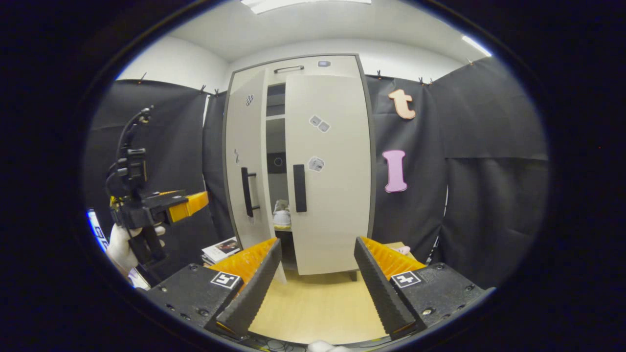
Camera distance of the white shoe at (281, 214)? 52.7 centimetres.
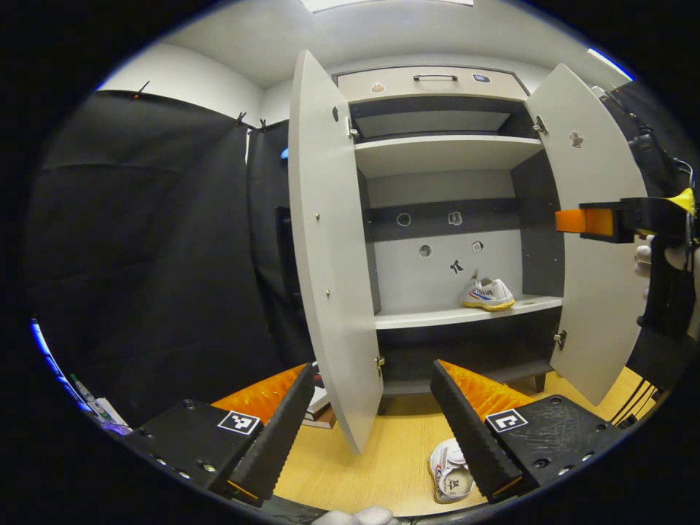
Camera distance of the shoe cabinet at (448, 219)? 65.1 centimetres.
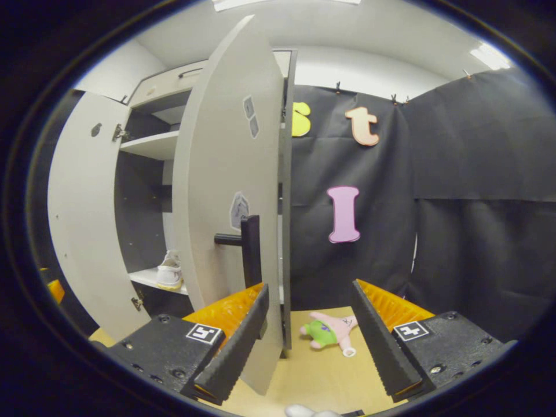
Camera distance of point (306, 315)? 73.9 centimetres.
